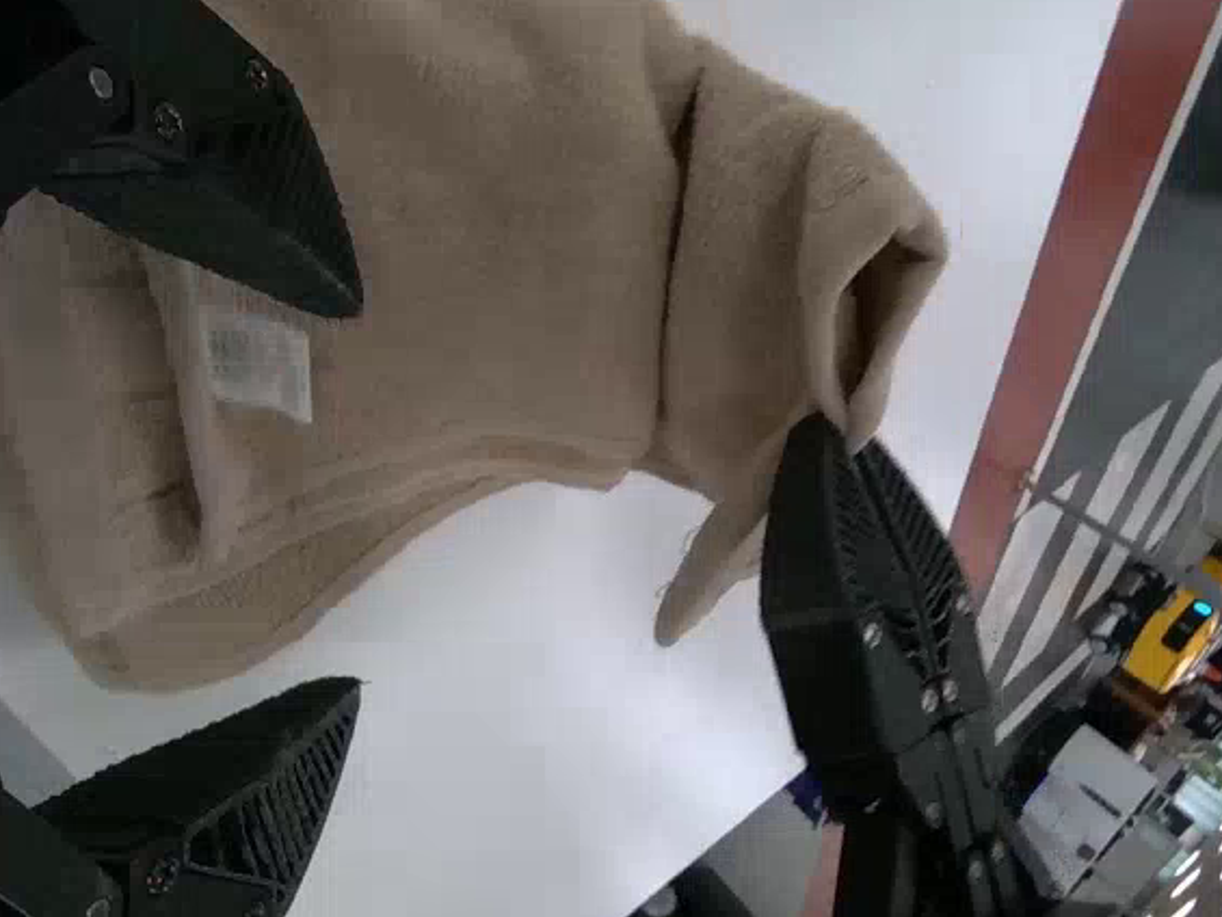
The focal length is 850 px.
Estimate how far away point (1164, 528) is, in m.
6.724
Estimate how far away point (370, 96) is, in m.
0.229
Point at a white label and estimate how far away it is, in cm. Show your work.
Position in the image: (258, 357)
Edges: (259, 319), (259, 407)
Apparent size = 407 - 319 = 88 px
Physical size: about 2.7 cm
Distance = focal length * physical size / apparent size = 850 * 2.7 / 88 = 26.1 cm
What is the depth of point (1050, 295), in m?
2.750
